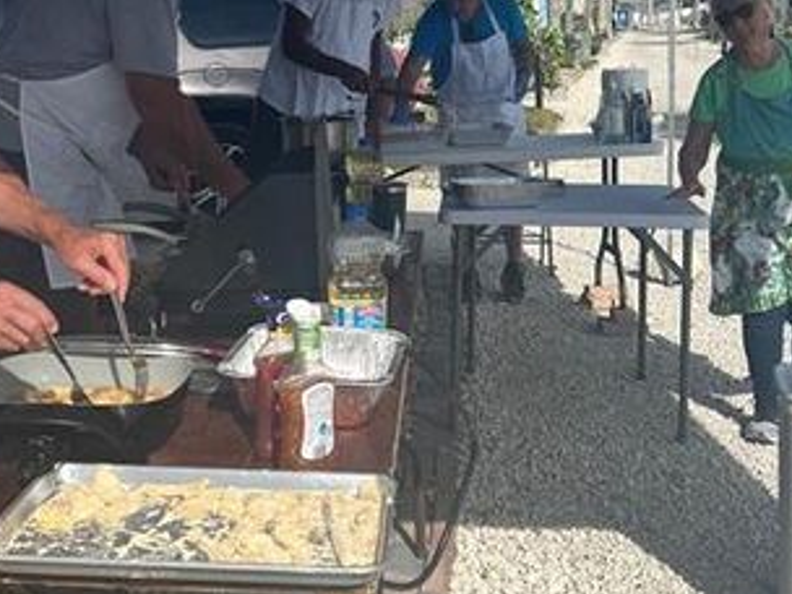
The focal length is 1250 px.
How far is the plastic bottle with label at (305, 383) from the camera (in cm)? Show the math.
Edge pixels: (300, 300), (306, 467)
Real span: about 30.0 cm
Span in the image = sqrt((306 - 300)^2 + (467 - 300)^2) = 167 px
Depth = focal length * real span / span in the image = 1250 * 30.0 / 167 = 224.6 cm
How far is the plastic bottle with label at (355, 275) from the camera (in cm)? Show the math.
Edge pixels: (361, 222), (356, 329)
Real span: about 26.8 cm
Span in the image = sqrt((361 - 356)^2 + (329 - 222)^2) = 107 px
Depth = focal length * real span / span in the image = 1250 * 26.8 / 107 = 313.1 cm
